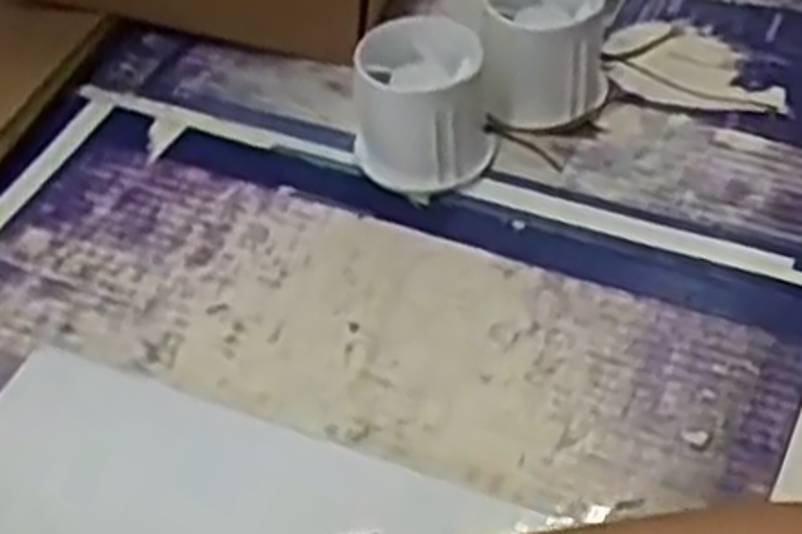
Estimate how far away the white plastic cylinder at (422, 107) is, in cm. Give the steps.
Endpoints: (424, 15), (424, 198)
Real size ≈ 7.5 cm
Apparent size = 198 − 15 = 183 px
Focal length ≈ 1190 px
Distance = focal length × real size / apparent size = 1190 × 7.5 / 183 = 48.8 cm
